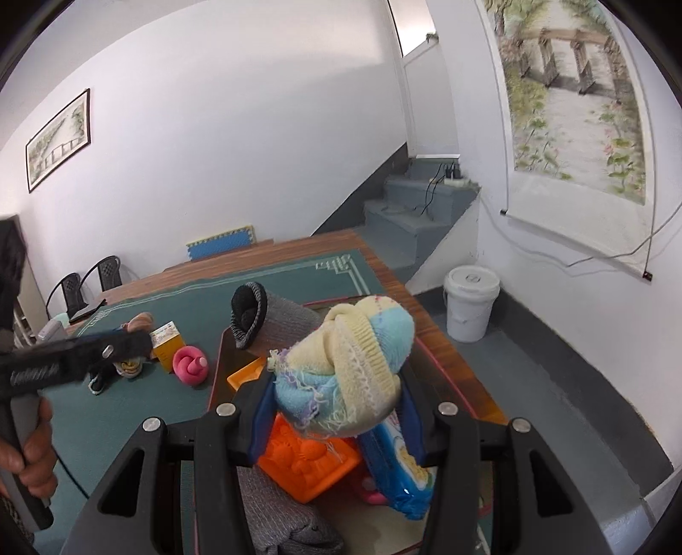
Compare the depth of the blue packet at (397,470) and the surface at (437,269); which is closer to the camera? Answer: The blue packet at (397,470)
Compare the depth of the surface at (552,208) and the white bucket at (471,303); which is closer to the camera? Answer: The surface at (552,208)
Compare the depth of the surface at (306,211) and the surface at (461,94); which is closer to the camera? Answer: The surface at (461,94)
Compare the depth of the surface at (499,229) and the surface at (359,158); which is closer to the camera? Answer: The surface at (499,229)
Is the surface at (433,154) less than 400 cm out from the lens? Answer: Yes
How far is the surface at (433,154) located from the white bucket at (471,303)? Measure in centimeters. Answer: 117.4 cm
